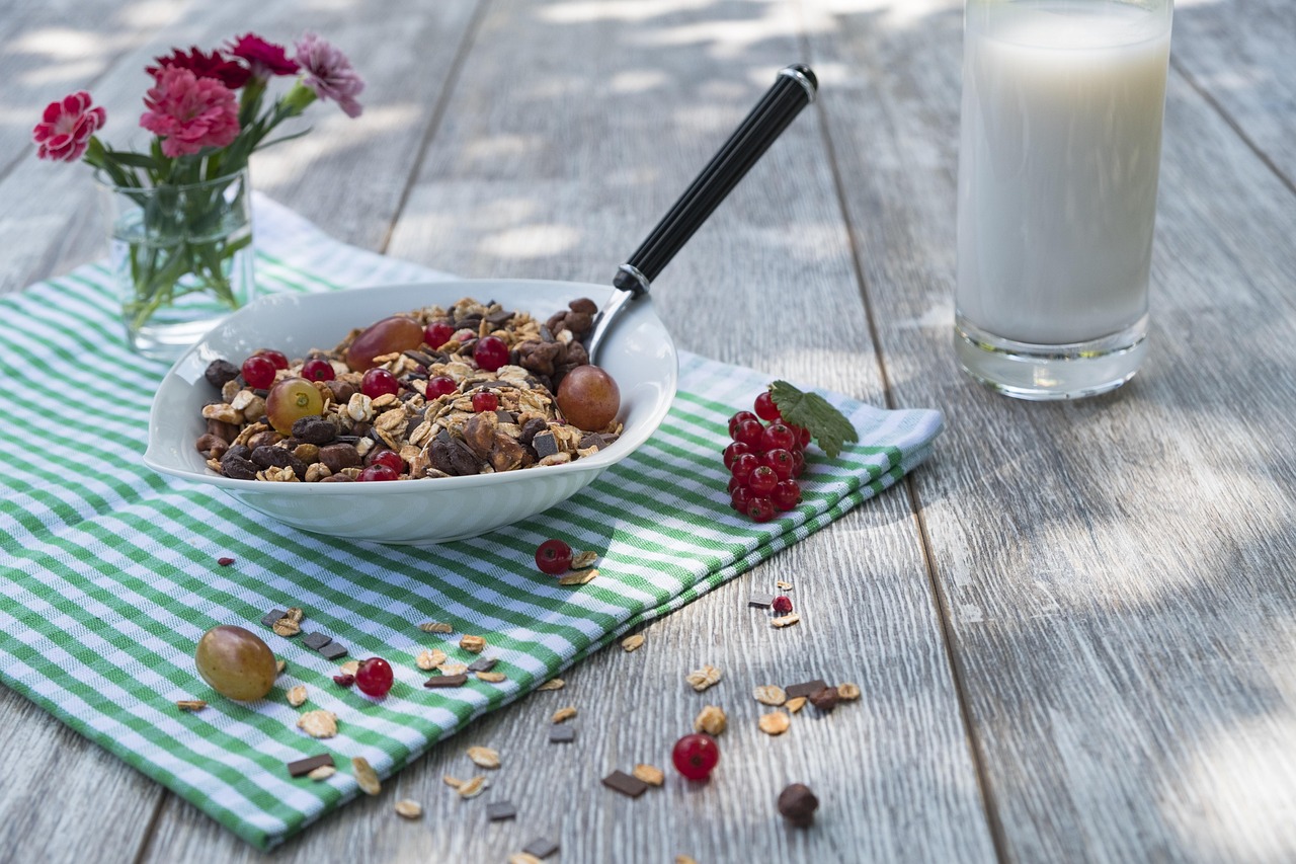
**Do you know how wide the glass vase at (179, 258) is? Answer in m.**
0.06 metres

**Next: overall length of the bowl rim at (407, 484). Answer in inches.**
6 inches

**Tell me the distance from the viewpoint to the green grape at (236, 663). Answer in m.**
0.61 metres

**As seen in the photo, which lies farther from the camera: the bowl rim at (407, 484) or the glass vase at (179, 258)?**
The glass vase

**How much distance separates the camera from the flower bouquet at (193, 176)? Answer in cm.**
81 centimetres

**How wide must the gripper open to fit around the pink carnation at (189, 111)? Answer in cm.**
4 centimetres

